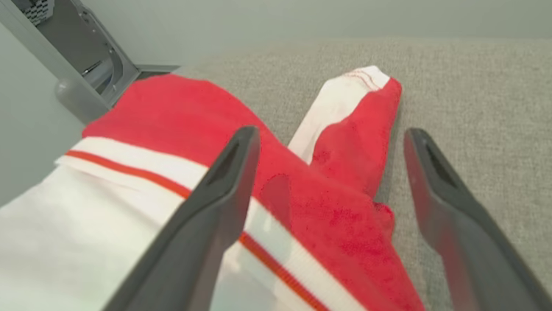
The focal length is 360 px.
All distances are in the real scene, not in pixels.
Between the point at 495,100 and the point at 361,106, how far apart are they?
0.070 meters

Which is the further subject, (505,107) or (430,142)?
(505,107)

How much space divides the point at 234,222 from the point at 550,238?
0.119 meters

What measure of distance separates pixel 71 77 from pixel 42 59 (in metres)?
0.049

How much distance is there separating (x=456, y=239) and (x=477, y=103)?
126 millimetres

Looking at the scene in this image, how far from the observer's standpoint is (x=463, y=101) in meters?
0.174

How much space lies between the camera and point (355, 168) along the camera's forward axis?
0.475 feet

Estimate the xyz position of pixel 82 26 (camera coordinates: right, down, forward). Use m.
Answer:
(-0.389, -0.262, 0.741)

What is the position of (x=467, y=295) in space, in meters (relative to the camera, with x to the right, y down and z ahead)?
(0.036, 0.026, 0.065)

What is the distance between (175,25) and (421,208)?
70.3cm

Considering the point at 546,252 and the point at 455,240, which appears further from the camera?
the point at 546,252

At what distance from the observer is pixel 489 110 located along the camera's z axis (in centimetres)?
16.5

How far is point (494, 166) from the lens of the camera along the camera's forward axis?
0.148 metres

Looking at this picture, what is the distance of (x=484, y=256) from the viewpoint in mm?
65

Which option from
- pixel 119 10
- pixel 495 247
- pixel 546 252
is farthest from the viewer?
pixel 119 10

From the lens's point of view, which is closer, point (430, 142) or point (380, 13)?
point (430, 142)

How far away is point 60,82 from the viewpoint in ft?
1.779

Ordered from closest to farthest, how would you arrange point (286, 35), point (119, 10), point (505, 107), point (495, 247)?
1. point (495, 247)
2. point (505, 107)
3. point (286, 35)
4. point (119, 10)

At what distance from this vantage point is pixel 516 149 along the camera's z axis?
0.148 meters

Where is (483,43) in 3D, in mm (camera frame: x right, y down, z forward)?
(128, -68, 202)

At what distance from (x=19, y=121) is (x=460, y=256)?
0.579m

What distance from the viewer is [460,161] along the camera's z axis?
0.155 metres

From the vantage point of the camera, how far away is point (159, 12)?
0.680 m
